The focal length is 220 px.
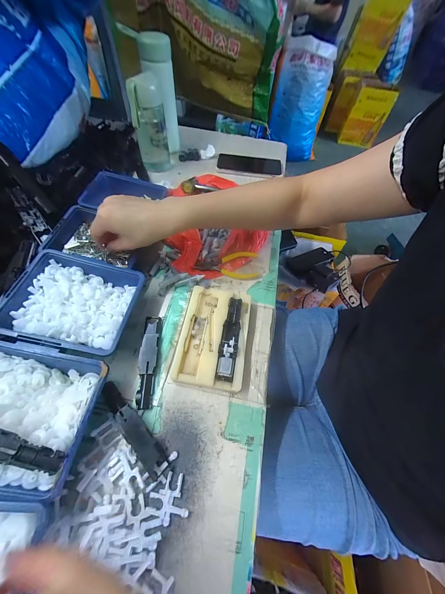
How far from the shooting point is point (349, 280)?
29.23 inches

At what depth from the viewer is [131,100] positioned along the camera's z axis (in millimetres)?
402

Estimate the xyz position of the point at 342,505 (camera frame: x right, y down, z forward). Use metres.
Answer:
(0.152, 0.265, 0.283)

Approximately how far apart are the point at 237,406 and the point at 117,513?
0.499 ft

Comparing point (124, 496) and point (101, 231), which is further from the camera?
point (101, 231)

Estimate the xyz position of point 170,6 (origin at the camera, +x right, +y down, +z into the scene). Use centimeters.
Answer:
(-12.9, -71.9, 55.0)

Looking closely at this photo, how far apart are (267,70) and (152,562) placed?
972mm

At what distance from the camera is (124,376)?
0.285 meters

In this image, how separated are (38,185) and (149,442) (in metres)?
0.416

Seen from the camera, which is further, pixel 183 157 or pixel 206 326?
pixel 183 157

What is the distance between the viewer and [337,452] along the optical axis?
314mm

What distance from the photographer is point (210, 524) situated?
0.720 ft

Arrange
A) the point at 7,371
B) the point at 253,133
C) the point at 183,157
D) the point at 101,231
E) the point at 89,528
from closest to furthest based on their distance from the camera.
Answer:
the point at 89,528
the point at 7,371
the point at 101,231
the point at 183,157
the point at 253,133

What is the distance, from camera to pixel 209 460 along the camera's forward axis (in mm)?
247

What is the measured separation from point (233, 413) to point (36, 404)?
212mm

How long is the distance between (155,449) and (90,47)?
208.3 centimetres

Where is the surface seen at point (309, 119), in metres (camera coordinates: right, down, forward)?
(0.654, -1.329, 1.664)

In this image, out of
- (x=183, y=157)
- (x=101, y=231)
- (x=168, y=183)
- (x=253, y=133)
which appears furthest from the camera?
(x=253, y=133)

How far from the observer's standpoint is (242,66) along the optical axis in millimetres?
599

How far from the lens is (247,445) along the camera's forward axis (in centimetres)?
25.7

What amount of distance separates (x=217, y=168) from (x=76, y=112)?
31.4 cm

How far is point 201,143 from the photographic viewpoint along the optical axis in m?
0.652

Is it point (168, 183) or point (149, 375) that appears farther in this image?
point (168, 183)
